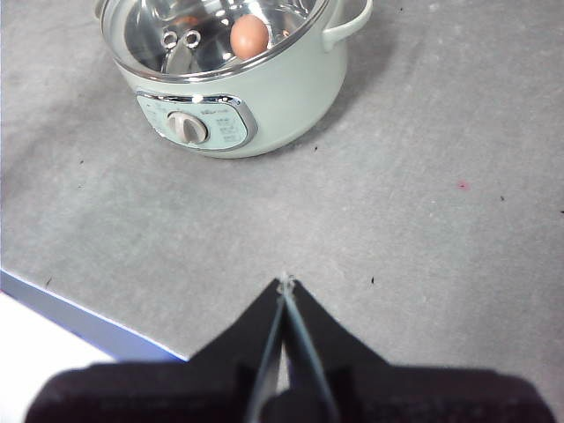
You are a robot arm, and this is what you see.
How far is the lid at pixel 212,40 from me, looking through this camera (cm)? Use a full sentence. Relative to the camera, the lid at pixel 212,40 sits at a depth of 47.9cm.
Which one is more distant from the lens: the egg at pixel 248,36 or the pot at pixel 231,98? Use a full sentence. For the egg at pixel 248,36 versus the pot at pixel 231,98, the deeper object is the egg.
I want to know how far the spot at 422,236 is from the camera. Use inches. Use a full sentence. The camera sees the spot at 422,236 at a depth of 14.9in.
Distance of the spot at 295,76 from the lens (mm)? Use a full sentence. In camera coordinates, the spot at 295,76 has a depth of 366mm.
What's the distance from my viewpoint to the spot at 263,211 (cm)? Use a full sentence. In camera coordinates, the spot at 263,211 has a depth of 42.3cm.
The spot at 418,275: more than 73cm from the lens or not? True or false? False.
